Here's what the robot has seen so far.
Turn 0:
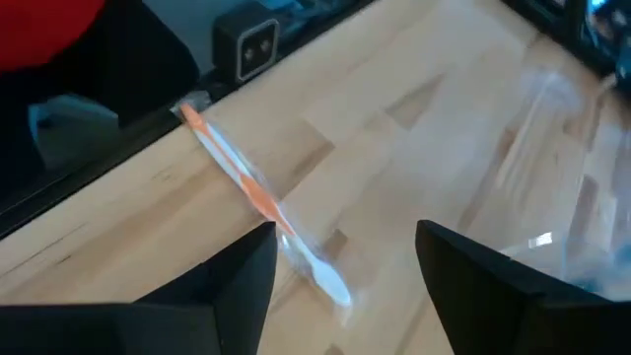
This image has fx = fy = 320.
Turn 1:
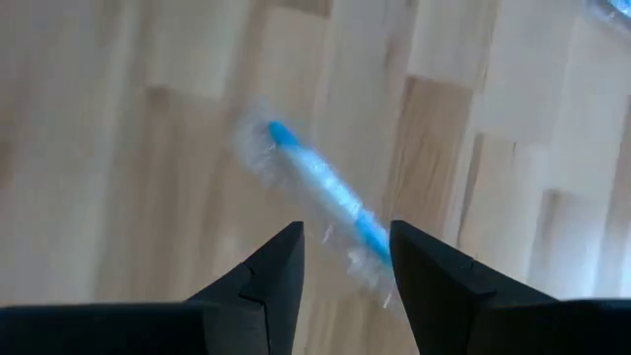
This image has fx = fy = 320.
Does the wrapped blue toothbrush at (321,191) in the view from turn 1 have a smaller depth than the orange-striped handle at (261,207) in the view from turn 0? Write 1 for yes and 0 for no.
1
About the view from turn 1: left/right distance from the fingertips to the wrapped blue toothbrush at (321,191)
Left by 1.1 cm.
